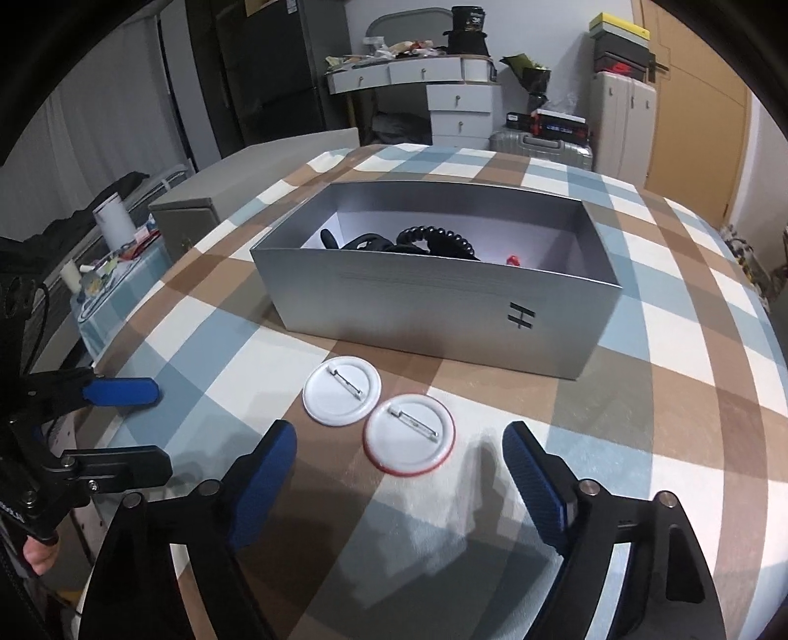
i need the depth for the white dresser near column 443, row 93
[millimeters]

1148

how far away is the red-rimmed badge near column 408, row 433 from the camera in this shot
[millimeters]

134

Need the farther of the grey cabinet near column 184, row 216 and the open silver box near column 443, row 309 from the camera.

grey cabinet

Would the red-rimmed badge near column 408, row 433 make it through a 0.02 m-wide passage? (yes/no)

No.

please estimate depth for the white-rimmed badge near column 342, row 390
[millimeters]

154

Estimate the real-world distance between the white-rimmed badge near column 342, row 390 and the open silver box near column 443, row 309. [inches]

2.6

